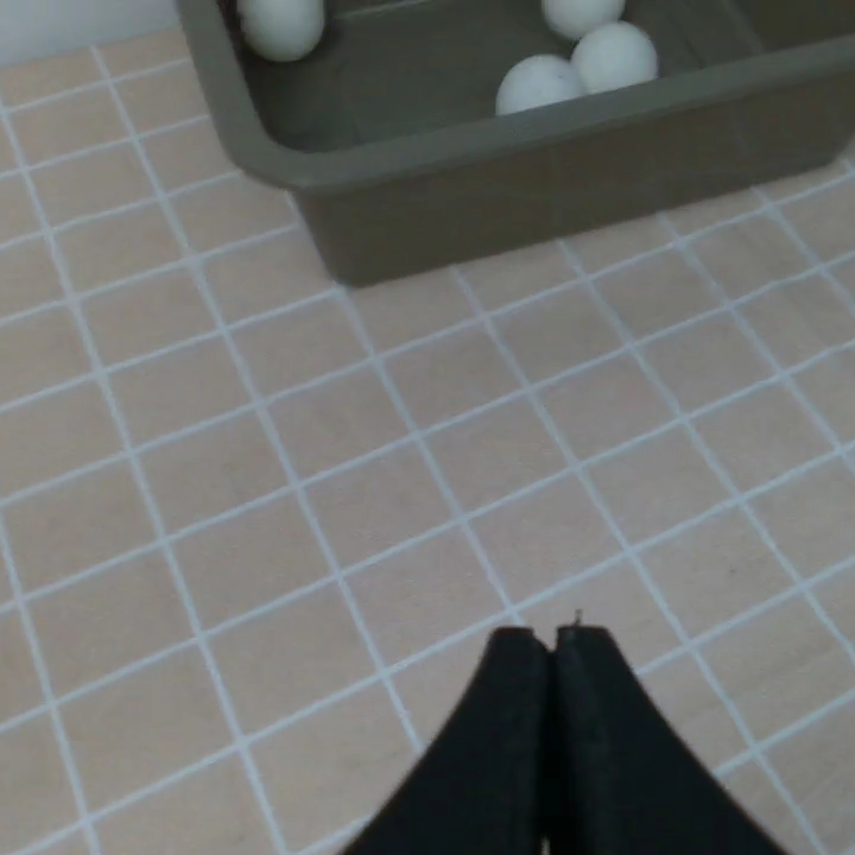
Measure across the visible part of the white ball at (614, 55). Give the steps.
True size ≈ 3.5 cm
Opposite edges: (572, 65), (653, 46)
Apparent size = √((653 − 572)² + (65 − 46)²) = 83 px
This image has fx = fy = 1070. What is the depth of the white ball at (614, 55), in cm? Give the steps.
Depth = focal length × true size / apparent size = 1070 × 3.5 / 83 = 45.1 cm
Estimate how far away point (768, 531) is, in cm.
38.6
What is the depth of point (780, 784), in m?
0.336
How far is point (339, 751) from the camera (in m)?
0.331
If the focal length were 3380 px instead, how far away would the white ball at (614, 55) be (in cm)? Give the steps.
Depth = focal length × true size / apparent size = 3380 × 3.5 / 83 = 142.5 cm
